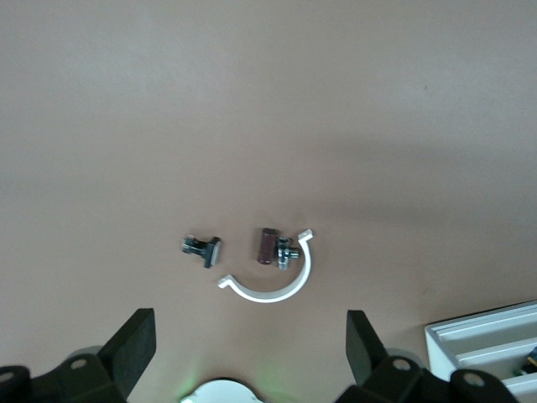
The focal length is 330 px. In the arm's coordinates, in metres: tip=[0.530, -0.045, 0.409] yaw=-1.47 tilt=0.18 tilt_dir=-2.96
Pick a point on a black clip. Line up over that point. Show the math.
Black clip: pixel (203, 247)
Where the gripper would land: (261, 176)
Error right in the image ≈ -0.108 m
Error up in the image ≈ -0.125 m
Image right, in the arm's axes = (cos(yaw), sin(yaw)) = (cos(-1.47), sin(-1.47)) = (0.101, -0.995)
Image up, in the arm's axes = (-sin(yaw), cos(yaw)) = (0.995, 0.101)
Move = error right × image right + error up × image up = -0.108 × (0.101, -0.995) + (-0.125) × (0.995, 0.101) = (-0.135, 0.095) m
Goal = tip + move = (0.530, -0.045) + (-0.135, 0.095) = (0.395, 0.050) m
Length of the move = √((-0.135)² + 0.095²) = 0.165 m
Already lined up (within 0.02 m)? 0.165 ≥ 0.02, so no
